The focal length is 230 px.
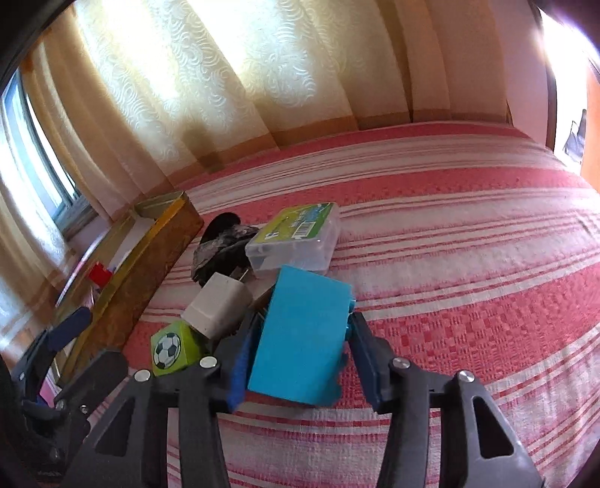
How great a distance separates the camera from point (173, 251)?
241mm

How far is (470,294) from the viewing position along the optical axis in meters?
0.121

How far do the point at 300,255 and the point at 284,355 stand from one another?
0.205 ft

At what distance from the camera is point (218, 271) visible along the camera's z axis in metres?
0.180

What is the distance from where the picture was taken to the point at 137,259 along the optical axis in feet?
0.645

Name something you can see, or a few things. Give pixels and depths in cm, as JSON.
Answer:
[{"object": "blue brick", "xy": [300, 338], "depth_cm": 9.9}]

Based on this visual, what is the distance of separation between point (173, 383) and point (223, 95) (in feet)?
1.338

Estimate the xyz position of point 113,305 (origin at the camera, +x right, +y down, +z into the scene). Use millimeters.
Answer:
(-189, 46, 169)

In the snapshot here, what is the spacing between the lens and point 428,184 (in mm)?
208

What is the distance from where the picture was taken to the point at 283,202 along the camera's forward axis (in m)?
0.260

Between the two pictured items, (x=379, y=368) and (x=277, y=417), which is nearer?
(x=379, y=368)

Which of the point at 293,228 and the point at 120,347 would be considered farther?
the point at 120,347

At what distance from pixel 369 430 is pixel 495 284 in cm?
12.4

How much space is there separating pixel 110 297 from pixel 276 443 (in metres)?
0.199

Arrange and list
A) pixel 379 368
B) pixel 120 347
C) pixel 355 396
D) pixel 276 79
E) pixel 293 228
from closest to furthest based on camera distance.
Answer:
1. pixel 379 368
2. pixel 355 396
3. pixel 293 228
4. pixel 120 347
5. pixel 276 79

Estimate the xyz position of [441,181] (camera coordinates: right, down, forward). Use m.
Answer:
(0.150, -0.084, 0.207)

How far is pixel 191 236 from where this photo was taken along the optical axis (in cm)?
26.5

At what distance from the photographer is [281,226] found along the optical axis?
161mm
